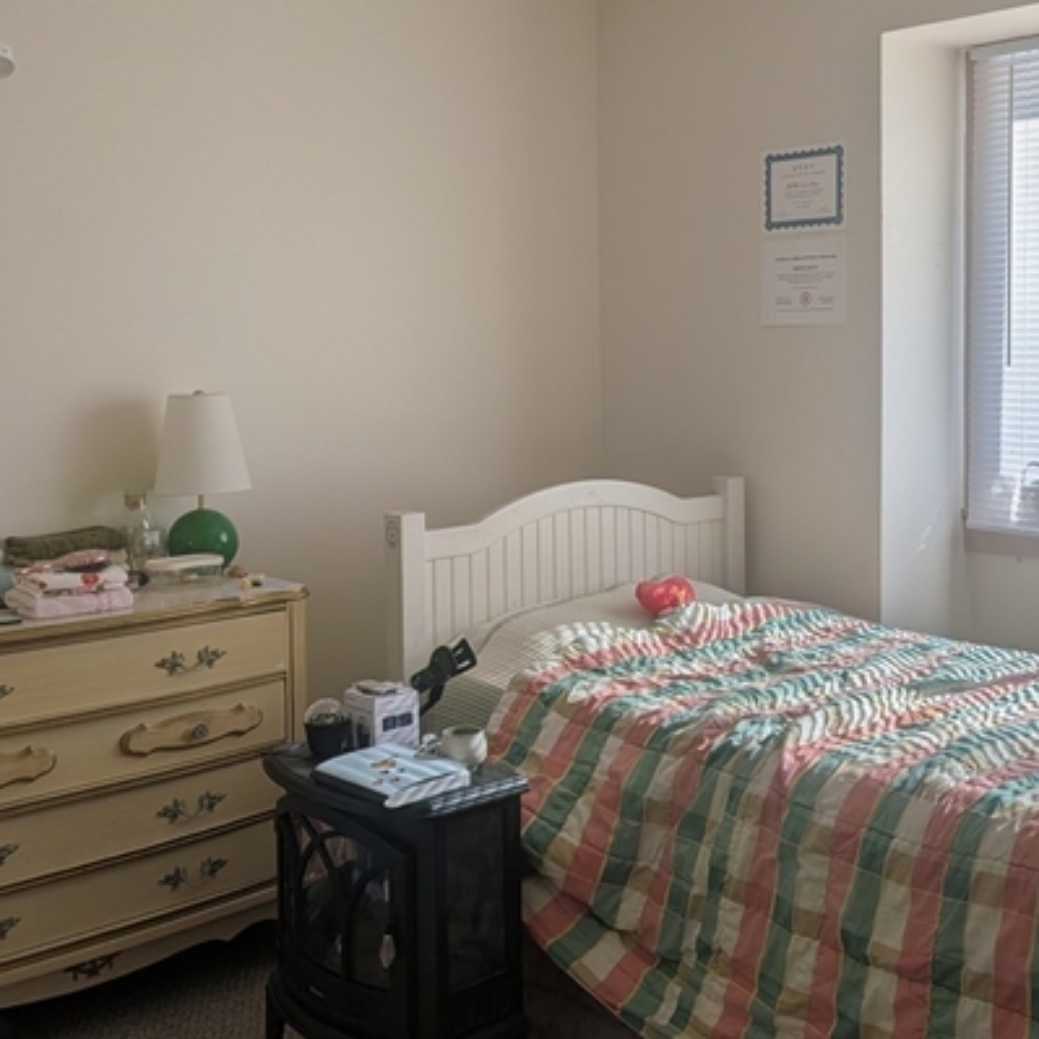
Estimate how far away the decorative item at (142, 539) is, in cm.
294.2
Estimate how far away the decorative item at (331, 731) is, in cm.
268.1
